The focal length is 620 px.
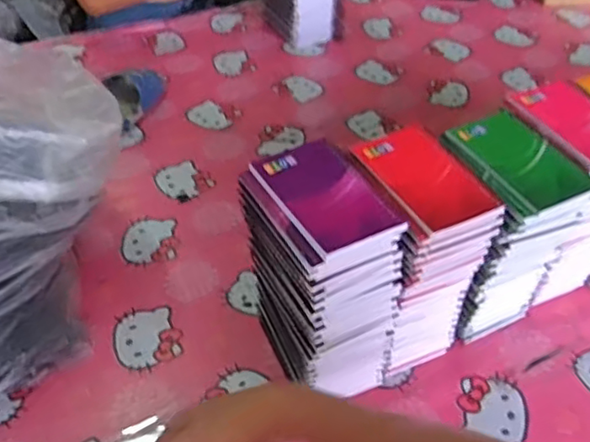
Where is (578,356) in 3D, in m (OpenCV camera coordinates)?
(0.331, 0.159, 0.728)

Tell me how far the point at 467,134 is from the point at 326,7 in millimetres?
642

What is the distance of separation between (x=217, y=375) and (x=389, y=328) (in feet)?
0.671

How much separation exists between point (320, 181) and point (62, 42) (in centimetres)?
88.0

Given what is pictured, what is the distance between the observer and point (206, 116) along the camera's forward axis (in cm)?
104.2

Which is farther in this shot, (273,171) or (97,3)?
(97,3)

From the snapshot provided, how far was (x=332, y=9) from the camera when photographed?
118.1cm

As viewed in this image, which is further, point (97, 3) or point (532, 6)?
point (532, 6)

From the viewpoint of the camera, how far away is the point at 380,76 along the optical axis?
3.749ft

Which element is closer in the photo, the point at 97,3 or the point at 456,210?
the point at 456,210

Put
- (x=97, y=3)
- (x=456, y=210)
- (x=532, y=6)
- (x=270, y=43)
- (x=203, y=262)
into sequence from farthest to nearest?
(x=532, y=6)
(x=270, y=43)
(x=97, y=3)
(x=203, y=262)
(x=456, y=210)

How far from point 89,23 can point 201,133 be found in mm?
511

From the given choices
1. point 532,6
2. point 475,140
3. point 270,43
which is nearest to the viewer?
point 475,140

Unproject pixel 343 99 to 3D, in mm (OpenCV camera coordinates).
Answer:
(86, -215, 1104)

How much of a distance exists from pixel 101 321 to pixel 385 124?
569 millimetres

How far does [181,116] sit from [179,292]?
382 mm

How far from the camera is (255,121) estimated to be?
1.047m

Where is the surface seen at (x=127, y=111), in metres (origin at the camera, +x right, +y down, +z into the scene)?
(-0.273, -0.179, 1.018)

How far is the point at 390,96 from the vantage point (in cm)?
110.4

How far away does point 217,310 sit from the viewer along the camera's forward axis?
2.474 feet

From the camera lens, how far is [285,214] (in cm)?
52.7

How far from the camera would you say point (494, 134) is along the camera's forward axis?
63.5 cm

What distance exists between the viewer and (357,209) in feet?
1.752
